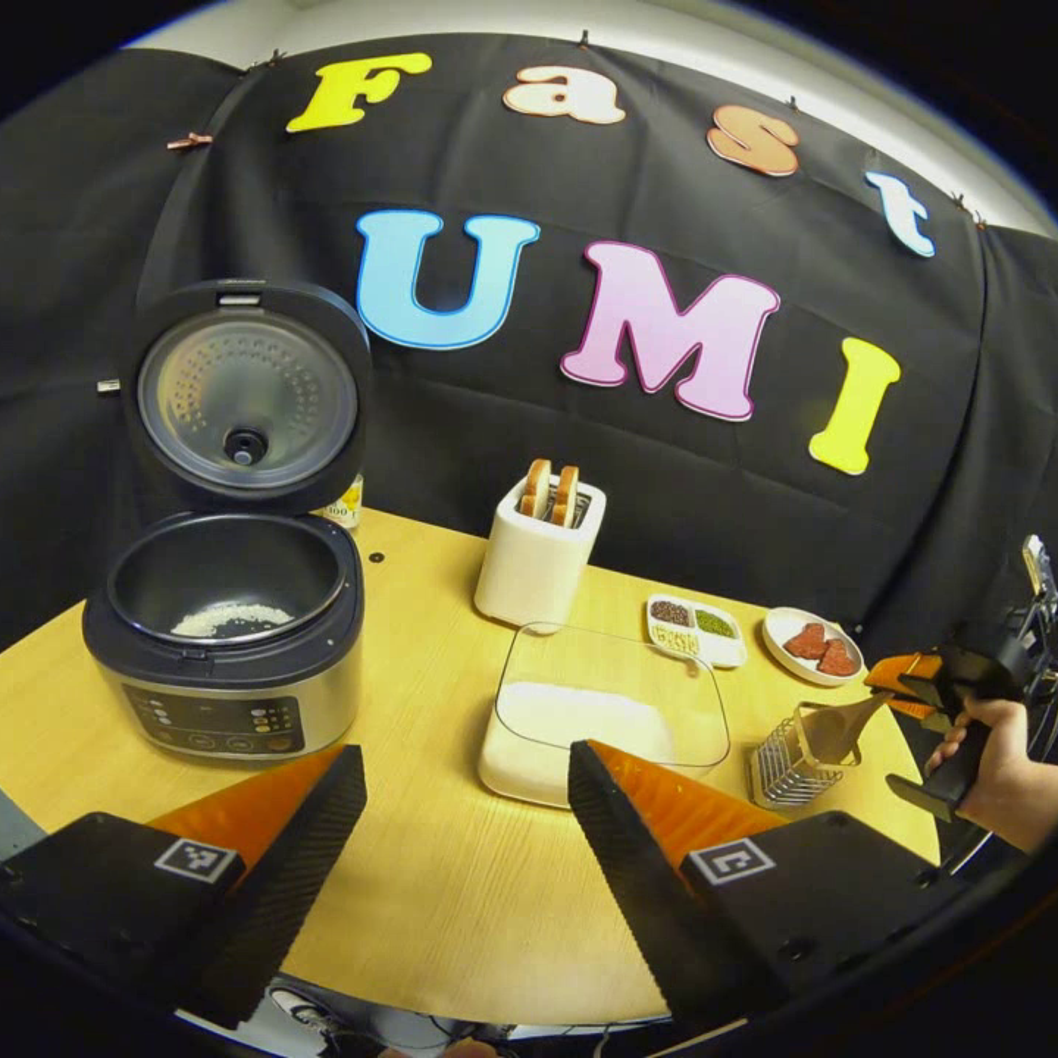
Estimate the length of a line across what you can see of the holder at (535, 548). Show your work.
Physical size ≈ 11.6 cm
Edge pixels: (489, 539), (586, 563)
Size in pixels = √((586 − 489)² + (563 − 539)²) = 100 px
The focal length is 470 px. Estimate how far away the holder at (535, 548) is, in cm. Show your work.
Distance = focal length × physical size ÷ size in pixels = 470 × 11.6 ÷ 100 = 54.5 cm
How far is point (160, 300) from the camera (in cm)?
25.7
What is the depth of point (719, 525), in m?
0.75
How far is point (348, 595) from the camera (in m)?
0.36
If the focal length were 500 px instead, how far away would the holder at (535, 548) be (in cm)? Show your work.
Distance = focal length × physical size ÷ size in pixels = 500 × 11.6 ÷ 100 = 58.0 cm
